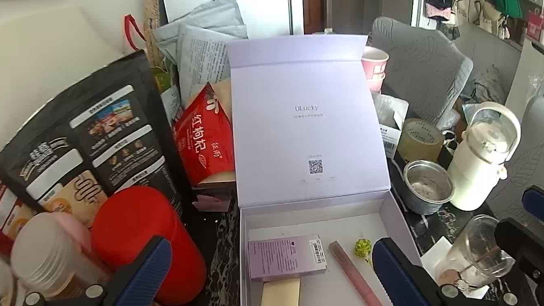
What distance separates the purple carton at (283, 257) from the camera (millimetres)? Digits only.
281
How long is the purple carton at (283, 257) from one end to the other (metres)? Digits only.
0.090
